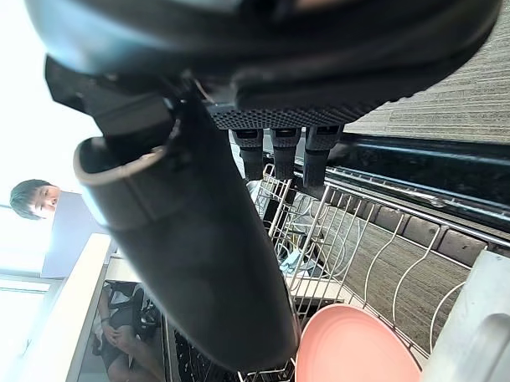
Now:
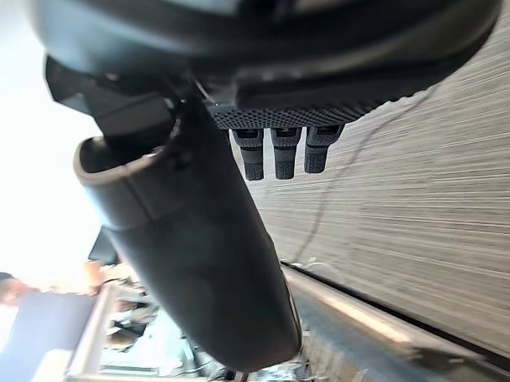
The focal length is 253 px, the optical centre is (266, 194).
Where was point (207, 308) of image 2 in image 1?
on the gripper
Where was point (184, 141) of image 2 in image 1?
on the gripper
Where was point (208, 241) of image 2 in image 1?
on the gripper
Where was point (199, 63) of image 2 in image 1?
on the gripper
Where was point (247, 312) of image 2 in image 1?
on the gripper
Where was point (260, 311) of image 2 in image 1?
on the gripper
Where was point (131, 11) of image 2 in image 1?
on the gripper
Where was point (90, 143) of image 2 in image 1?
on the gripper
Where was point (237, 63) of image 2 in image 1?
on the gripper
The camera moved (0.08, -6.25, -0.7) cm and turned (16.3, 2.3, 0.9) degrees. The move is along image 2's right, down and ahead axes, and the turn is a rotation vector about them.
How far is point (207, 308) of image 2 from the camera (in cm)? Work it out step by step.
In image 1: it moves with the camera, so can't triangulate
Estimated depth: about 6.2 cm
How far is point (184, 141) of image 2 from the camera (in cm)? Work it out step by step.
In image 1: it moves with the camera, so can't triangulate
Estimated depth: about 5.0 cm
